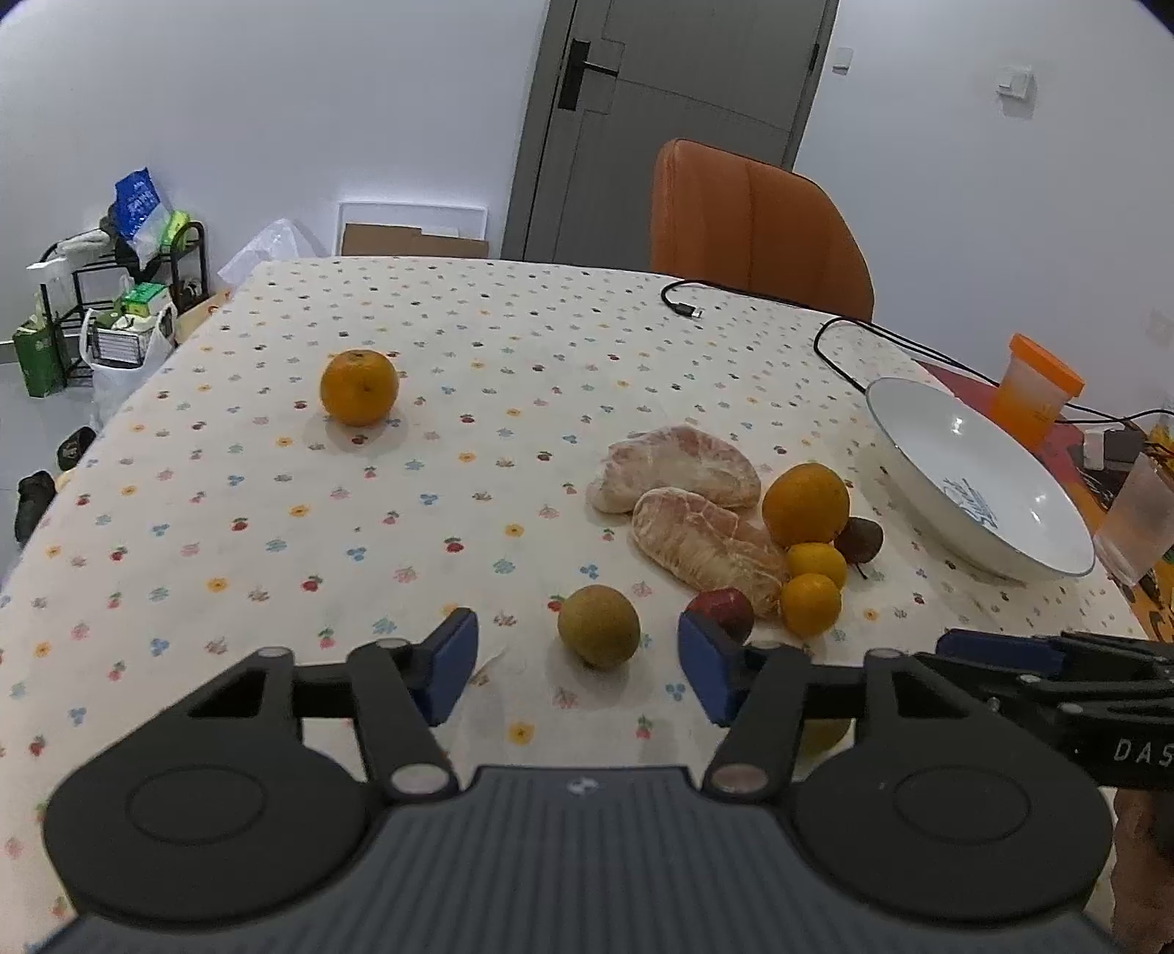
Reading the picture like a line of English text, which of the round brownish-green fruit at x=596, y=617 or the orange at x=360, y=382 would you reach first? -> the orange
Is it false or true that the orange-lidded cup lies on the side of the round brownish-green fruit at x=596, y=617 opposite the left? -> true
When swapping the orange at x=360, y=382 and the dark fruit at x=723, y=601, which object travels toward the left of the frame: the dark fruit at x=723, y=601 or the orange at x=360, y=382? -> the dark fruit
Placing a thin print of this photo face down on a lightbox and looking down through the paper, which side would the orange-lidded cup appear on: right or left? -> left
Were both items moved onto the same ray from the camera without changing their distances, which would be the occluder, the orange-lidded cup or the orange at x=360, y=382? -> the orange
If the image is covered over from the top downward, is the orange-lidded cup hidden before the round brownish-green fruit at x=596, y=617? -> yes
